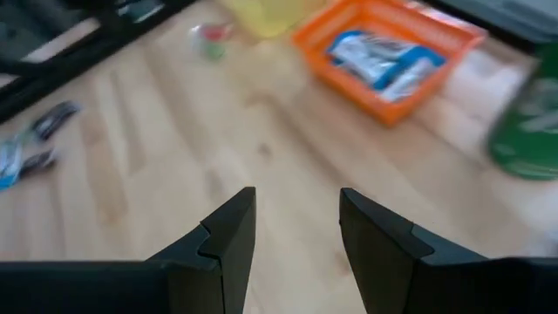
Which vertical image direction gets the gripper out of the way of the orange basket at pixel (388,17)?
Down
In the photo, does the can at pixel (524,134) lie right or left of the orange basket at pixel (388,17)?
Right
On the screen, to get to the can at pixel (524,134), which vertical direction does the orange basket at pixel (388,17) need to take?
Down
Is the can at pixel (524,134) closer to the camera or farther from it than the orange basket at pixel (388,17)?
Closer
